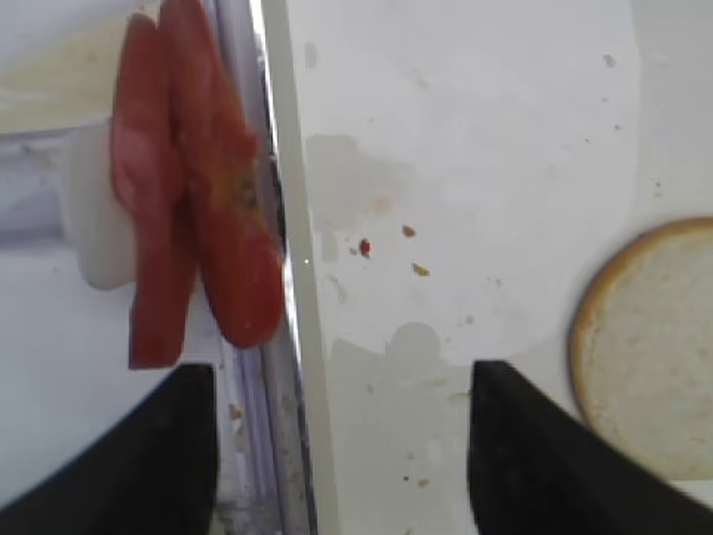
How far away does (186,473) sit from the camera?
10.0cm

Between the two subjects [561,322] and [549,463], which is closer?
[549,463]

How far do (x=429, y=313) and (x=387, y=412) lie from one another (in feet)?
0.125

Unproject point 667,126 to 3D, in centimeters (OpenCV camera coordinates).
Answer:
(10.0, -4.6, 23.7)

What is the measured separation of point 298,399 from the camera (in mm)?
247

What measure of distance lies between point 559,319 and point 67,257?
0.533 feet

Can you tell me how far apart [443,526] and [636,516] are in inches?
8.08

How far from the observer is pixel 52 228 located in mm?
221

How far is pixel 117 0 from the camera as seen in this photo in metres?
0.207

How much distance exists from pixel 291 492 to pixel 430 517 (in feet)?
0.169

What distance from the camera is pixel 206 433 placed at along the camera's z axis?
0.112m

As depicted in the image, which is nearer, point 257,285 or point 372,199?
point 257,285

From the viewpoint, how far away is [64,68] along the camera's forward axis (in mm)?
210

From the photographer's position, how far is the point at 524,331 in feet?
0.820

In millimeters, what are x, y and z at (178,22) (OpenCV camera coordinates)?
(-42, -58, 170)

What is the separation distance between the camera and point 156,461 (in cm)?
8.7

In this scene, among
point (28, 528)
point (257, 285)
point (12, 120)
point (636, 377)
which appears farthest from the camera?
point (636, 377)

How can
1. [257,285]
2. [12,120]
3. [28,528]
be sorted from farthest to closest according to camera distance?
[12,120], [257,285], [28,528]

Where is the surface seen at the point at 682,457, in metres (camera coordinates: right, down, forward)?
(0.112, 0.065, 0.256)

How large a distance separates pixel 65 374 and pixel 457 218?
0.136 meters

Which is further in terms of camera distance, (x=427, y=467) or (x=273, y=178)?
(x=427, y=467)

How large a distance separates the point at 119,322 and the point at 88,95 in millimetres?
71

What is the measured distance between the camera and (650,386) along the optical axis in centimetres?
24.7
